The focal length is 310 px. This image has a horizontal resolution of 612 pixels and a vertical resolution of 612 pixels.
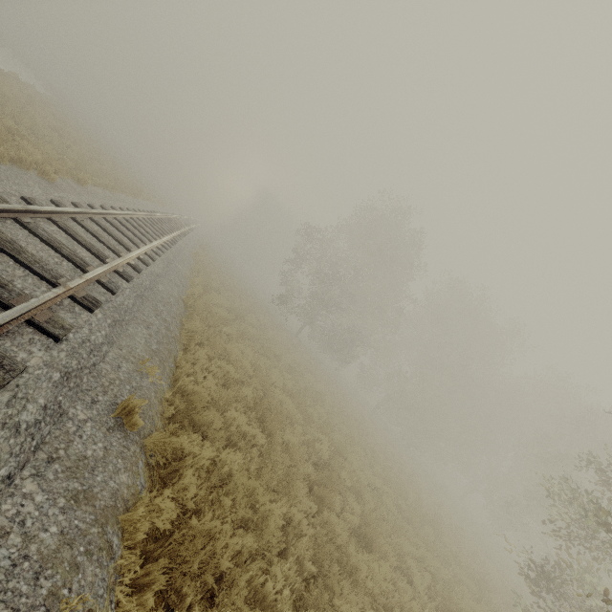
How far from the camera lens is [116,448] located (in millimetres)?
3445

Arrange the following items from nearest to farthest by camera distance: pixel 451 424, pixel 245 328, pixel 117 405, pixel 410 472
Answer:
pixel 117 405
pixel 245 328
pixel 410 472
pixel 451 424

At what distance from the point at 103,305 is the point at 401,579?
8651 mm

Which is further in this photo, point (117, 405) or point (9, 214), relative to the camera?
point (9, 214)

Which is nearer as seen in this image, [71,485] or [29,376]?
[71,485]

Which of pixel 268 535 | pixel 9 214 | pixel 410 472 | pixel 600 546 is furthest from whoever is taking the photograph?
pixel 410 472

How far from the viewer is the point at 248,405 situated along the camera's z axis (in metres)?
7.96

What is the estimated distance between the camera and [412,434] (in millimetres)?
32000

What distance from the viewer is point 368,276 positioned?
107 ft

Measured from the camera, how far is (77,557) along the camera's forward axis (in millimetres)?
2365

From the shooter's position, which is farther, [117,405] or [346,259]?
[346,259]

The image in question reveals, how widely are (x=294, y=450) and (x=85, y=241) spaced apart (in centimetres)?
692

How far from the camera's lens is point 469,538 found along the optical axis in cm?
1853

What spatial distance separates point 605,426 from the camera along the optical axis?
2189 centimetres

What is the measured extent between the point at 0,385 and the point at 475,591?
14.7 m

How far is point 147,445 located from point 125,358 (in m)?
1.62

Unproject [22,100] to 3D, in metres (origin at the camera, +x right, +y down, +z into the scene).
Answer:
(-14.90, -10.78, 16.08)

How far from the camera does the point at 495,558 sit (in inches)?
825

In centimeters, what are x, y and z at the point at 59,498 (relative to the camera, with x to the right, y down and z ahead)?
(-208, 163, 259)

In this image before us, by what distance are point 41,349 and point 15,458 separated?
140 cm

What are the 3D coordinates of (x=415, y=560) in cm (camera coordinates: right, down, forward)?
(306, 711, 854)

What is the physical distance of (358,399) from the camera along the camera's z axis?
3306cm
